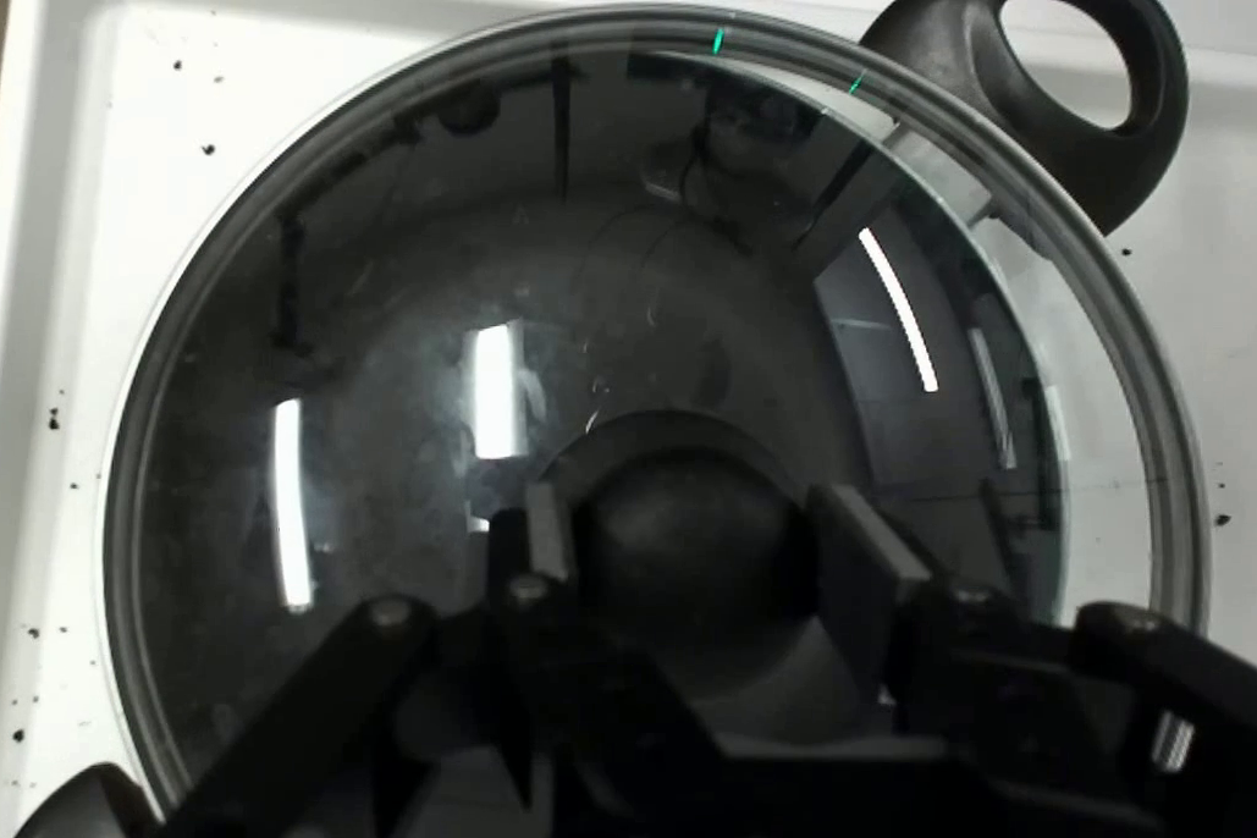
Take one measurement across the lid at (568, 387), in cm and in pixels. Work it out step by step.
Actual size ≈ 24.3 cm
Opposite edges: (120, 431), (1146, 331)
Apparent size = √((1146 - 120)² + (431 - 331)²) = 1031 px
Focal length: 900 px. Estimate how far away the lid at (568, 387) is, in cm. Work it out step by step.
Depth = focal length × actual size / apparent size = 900 × 24.3 / 1031 = 21.2 cm
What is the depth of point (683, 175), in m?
0.222
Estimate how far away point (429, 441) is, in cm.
21.6
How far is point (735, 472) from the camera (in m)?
0.166
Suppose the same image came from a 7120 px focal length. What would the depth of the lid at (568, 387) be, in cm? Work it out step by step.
Depth = focal length × actual size / apparent size = 7120 × 24.3 / 1031 = 167.8 cm
